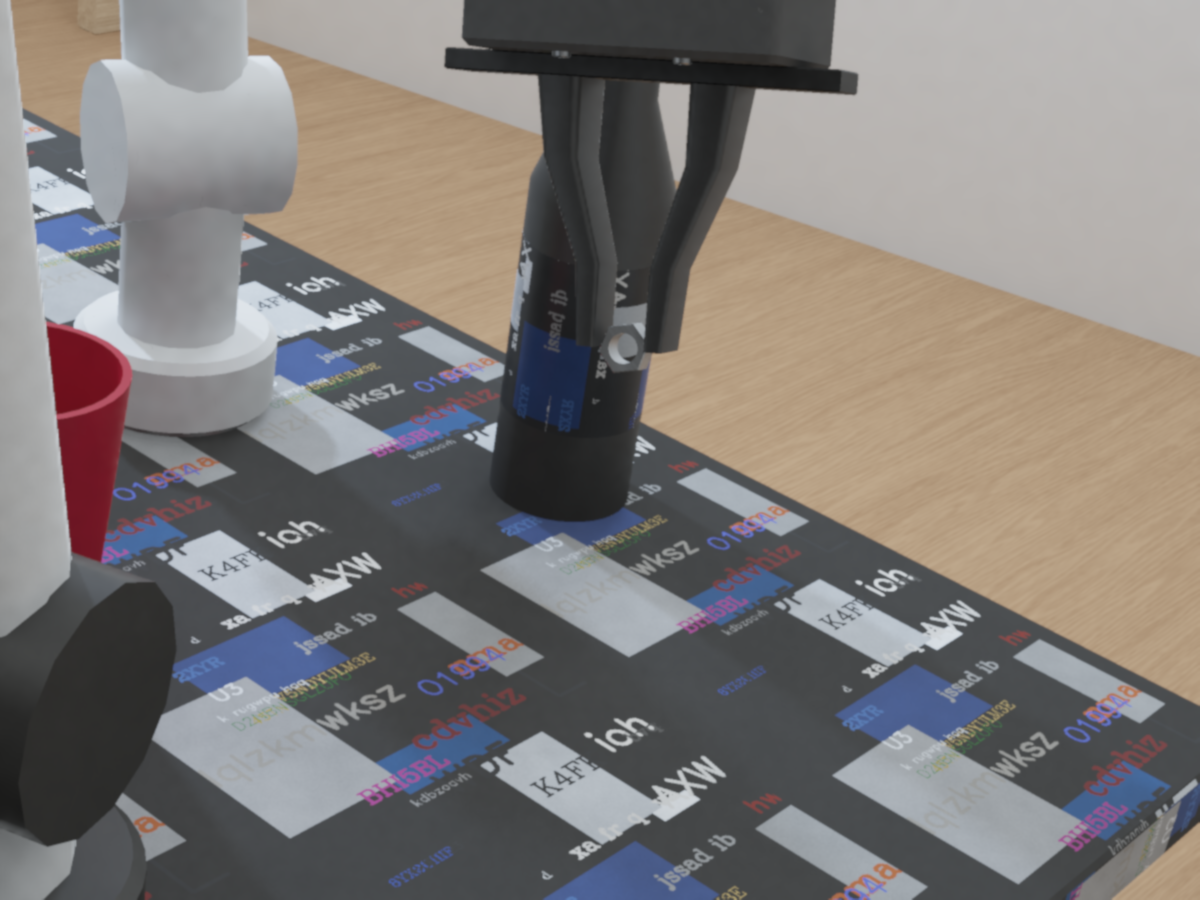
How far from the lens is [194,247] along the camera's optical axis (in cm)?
91.8

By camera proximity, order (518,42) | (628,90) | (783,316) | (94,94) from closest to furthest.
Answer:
(518,42) → (628,90) → (94,94) → (783,316)

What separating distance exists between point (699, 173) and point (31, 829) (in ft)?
0.805

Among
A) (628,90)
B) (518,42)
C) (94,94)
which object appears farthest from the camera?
(94,94)

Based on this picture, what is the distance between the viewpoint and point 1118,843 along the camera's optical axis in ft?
2.552

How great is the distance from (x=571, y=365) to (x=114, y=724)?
33.1cm

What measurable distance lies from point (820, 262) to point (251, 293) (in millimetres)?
2710

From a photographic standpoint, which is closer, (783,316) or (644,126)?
(644,126)

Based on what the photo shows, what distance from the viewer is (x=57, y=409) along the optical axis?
2.539 ft

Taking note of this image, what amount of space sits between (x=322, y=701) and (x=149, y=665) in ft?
0.584

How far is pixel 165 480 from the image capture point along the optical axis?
908mm

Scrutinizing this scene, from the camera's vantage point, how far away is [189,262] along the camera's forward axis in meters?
0.920

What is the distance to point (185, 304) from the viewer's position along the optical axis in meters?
0.929

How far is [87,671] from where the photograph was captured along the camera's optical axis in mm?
578

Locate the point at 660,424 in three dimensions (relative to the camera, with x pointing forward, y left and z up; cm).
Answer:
(310.0, -8.5, 3.6)

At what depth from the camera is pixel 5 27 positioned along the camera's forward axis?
48.2 centimetres

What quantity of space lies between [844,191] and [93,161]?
2.983 m

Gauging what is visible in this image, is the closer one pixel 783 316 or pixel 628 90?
pixel 628 90

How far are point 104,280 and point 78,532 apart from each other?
355mm

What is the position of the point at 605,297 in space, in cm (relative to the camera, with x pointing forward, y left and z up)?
(61.3, -0.2, 4.2)

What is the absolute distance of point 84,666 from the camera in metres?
0.576

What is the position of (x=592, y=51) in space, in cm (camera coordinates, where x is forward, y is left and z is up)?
(57.9, 0.2, 10.4)
